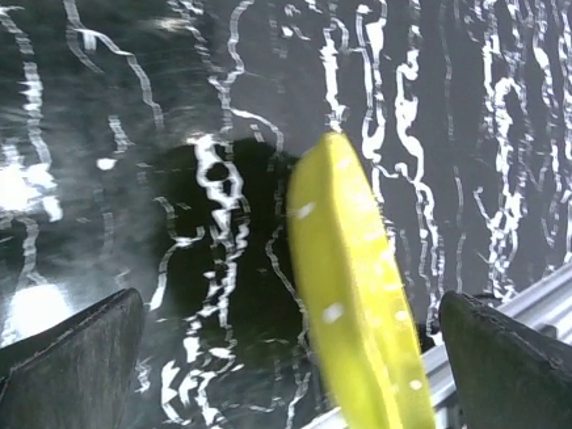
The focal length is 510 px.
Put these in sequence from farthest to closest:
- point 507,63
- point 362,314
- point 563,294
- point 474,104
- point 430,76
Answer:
1. point 563,294
2. point 507,63
3. point 474,104
4. point 430,76
5. point 362,314

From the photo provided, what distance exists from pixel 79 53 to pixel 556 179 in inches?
19.65

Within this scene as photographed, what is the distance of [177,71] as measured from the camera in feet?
0.89

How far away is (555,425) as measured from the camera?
0.08m

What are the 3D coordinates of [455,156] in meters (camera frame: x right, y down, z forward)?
(0.143, -0.048, 0.429)

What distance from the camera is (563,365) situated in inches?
3.46

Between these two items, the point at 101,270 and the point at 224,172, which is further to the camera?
the point at 224,172

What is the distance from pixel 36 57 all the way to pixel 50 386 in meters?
0.18

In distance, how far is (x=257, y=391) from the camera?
317 mm

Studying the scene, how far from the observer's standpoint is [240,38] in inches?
11.59

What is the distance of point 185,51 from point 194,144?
0.05 m

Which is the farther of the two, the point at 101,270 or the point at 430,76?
the point at 430,76

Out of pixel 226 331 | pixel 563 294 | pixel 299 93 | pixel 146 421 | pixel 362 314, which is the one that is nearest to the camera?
pixel 362 314

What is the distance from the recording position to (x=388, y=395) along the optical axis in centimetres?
18.9

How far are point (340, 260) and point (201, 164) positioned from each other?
12.1 cm

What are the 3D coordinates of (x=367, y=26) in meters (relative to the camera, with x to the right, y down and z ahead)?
(0.057, -0.129, 0.356)

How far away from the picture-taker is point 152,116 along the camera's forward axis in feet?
0.87

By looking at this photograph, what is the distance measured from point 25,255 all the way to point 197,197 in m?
0.09

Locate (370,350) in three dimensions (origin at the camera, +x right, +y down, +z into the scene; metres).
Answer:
(0.031, 0.051, 0.187)

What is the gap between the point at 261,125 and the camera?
307 mm

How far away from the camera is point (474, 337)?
4.76 inches

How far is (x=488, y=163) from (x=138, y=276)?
336mm

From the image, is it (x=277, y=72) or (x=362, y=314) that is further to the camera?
(x=277, y=72)
